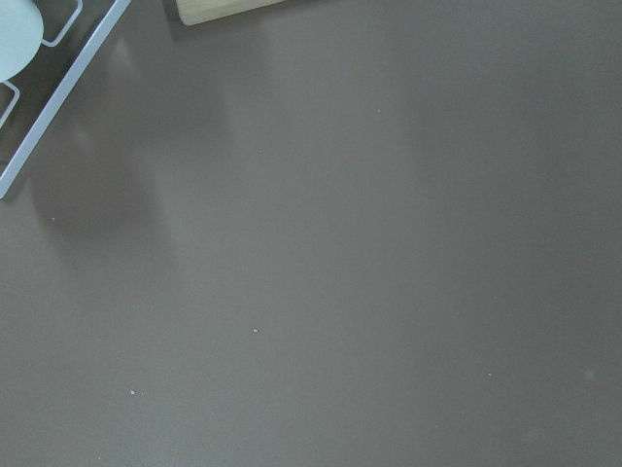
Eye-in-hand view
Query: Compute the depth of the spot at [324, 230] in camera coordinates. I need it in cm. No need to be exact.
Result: about 36 centimetres
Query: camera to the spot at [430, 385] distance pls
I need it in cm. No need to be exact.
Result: about 36 centimetres
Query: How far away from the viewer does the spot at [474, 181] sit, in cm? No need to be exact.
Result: about 36 centimetres
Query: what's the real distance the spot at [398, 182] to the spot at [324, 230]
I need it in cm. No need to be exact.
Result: about 7 centimetres
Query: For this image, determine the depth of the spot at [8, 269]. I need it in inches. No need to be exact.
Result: about 14 inches
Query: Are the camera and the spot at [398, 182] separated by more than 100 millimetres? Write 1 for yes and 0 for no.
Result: 1
